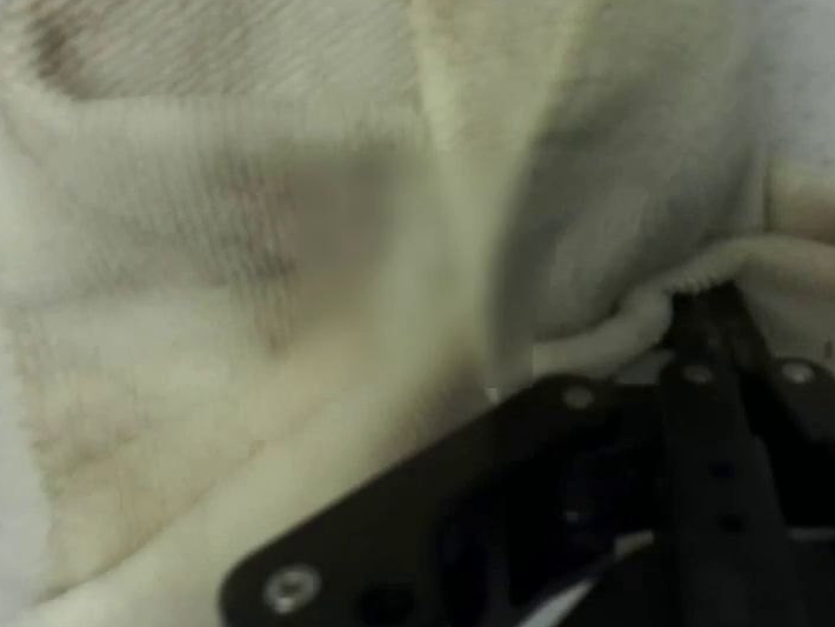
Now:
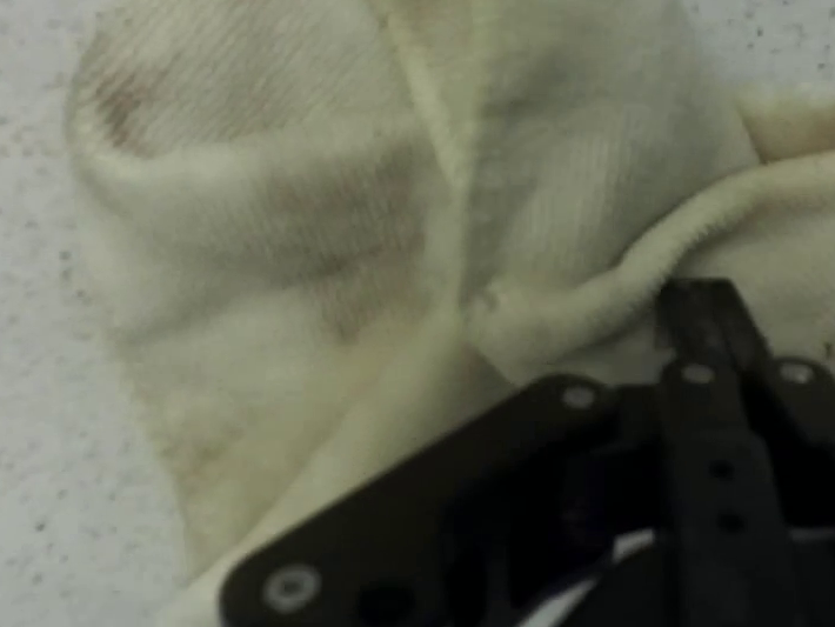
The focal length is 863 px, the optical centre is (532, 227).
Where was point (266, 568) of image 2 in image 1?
on the gripper
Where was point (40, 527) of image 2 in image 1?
hidden
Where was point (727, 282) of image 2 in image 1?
moved
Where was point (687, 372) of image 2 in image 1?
on the gripper
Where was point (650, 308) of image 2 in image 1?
moved
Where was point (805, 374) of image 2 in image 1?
on the gripper
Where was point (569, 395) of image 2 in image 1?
on the gripper
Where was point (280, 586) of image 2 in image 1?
on the gripper
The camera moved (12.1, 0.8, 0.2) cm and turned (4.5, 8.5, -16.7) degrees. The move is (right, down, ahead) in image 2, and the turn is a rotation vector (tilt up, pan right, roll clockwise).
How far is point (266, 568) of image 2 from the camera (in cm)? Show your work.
Same point in image 1: it moves with the camera, so can't triangulate
Estimated depth: about 8.9 cm
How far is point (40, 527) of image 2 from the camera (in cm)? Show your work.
Same point in image 1: hidden, so can't triangulate
Estimated depth: about 19.9 cm
